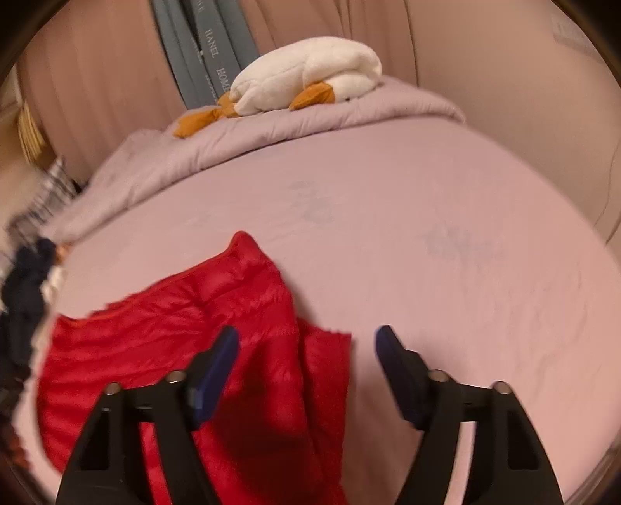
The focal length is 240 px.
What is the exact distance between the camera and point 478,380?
155mm

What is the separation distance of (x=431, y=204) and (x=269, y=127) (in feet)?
1.51

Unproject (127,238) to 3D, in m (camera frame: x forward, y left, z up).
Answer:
(0.456, 0.443, 0.067)

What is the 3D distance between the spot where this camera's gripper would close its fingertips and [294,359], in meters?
0.04

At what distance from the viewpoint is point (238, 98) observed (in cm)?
61.5

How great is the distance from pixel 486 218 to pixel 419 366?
0.30m

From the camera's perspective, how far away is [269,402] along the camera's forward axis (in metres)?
0.13

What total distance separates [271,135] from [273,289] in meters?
0.50

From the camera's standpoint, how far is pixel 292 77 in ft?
1.69

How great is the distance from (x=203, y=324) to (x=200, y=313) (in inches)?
0.43

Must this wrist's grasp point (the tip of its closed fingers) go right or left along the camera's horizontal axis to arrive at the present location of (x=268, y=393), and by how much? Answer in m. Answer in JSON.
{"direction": "left", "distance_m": 0.027}

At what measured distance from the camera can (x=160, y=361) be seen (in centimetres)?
17.7

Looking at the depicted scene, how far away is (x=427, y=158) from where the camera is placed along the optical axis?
0.39 metres

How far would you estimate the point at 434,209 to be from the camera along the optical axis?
11.66 inches

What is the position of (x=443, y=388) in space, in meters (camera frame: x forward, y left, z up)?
(0.063, -0.045, -0.041)

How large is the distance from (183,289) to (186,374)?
0.17 m

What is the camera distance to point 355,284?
25.2cm

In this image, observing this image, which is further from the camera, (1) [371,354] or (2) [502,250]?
(2) [502,250]

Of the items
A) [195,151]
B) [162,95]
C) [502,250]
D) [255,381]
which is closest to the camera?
[255,381]

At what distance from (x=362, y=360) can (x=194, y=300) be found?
166 mm

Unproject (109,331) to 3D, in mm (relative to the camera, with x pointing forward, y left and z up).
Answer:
(203, 240, -77)

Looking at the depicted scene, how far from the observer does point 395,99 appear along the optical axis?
1.705ft

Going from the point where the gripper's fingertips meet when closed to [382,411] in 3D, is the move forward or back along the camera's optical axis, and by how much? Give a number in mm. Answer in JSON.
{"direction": "forward", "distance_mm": 36}

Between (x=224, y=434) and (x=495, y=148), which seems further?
(x=495, y=148)

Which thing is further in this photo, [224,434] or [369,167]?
[369,167]

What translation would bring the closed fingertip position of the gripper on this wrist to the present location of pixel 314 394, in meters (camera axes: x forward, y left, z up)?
(0.012, -0.002, -0.048)

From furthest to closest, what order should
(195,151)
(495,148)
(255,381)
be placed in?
(195,151), (495,148), (255,381)
